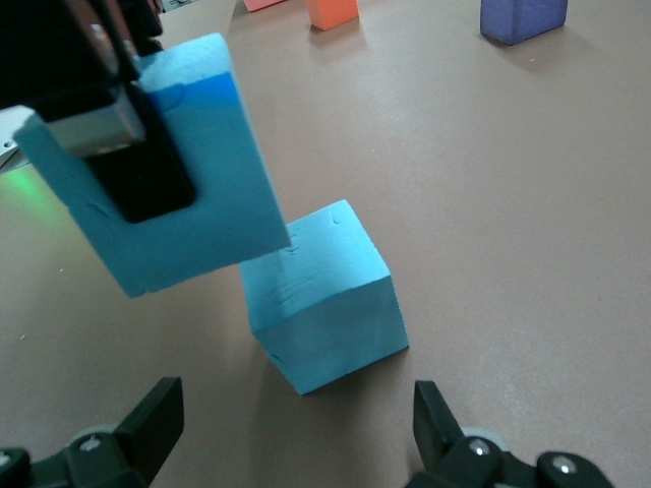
Should the arm shift up or down, in the image from its camera, to be aimed at the resting block?
up
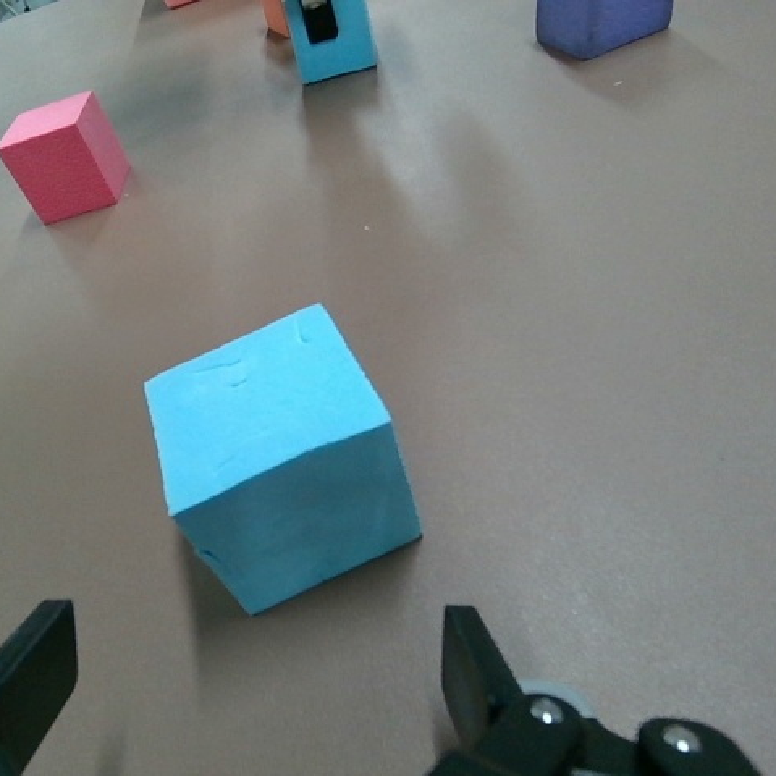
Should the arm shift up or down, in the image from its camera, to be aimed at the block?
up
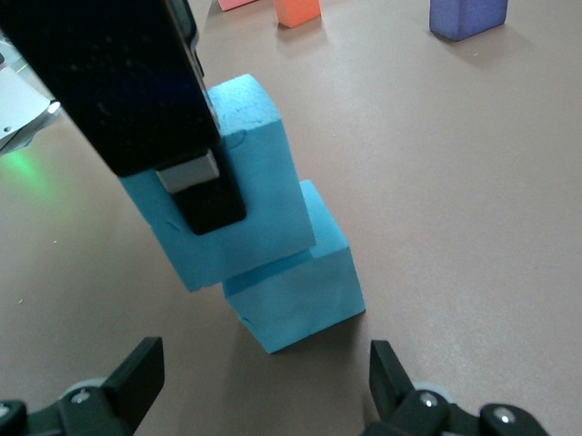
Should the arm shift up or down, in the image from its camera, to be aimed at the blue block located at (265, 207)?
up
